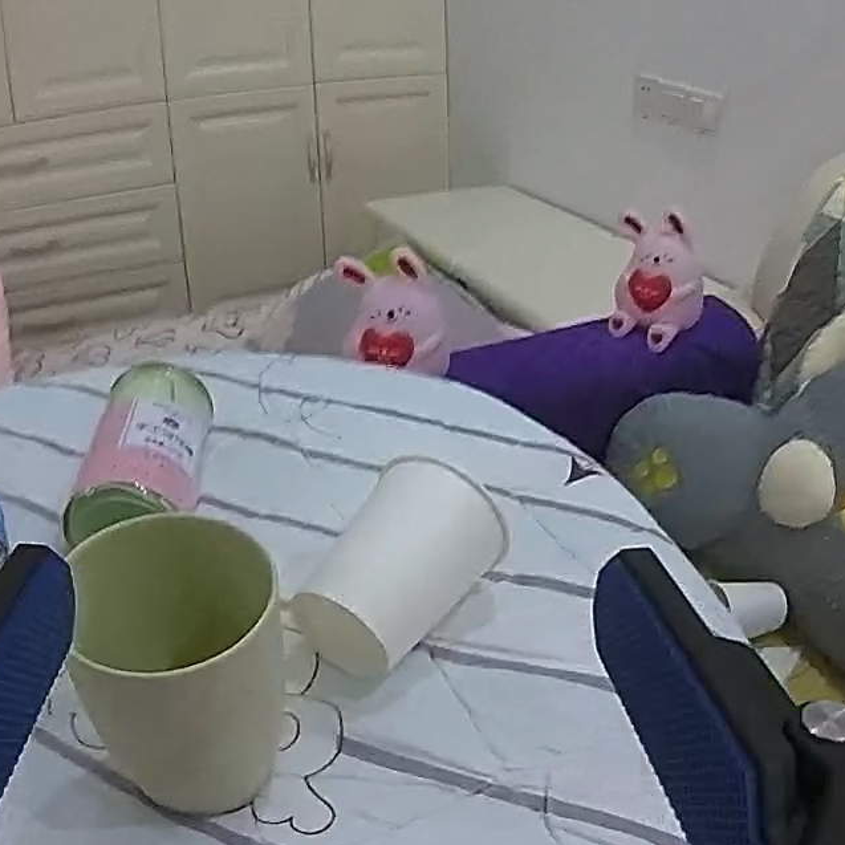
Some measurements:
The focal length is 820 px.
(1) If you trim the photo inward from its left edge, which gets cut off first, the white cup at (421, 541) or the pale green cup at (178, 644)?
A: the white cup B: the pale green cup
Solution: B: the pale green cup
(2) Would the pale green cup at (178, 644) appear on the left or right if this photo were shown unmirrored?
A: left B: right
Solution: A: left
